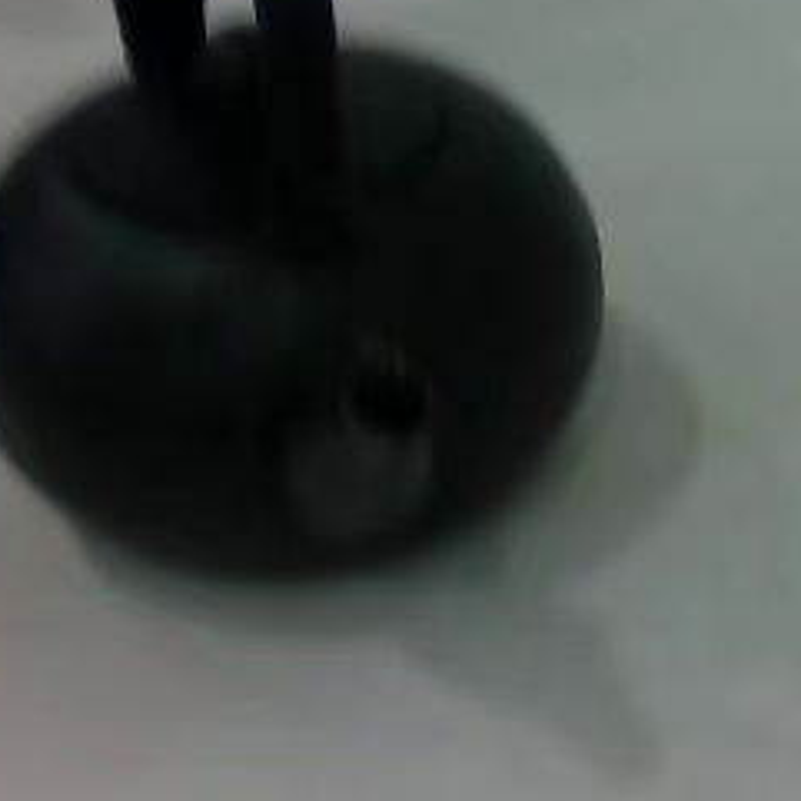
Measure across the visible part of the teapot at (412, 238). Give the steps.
Real size ≈ 11.2 cm
Endpoints: (62, 111), (602, 308)
Apparent size = √((602 - 62)² + (308 - 111)²) = 575 px
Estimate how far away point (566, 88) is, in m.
0.573
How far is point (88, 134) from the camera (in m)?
0.386
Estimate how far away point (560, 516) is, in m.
0.423
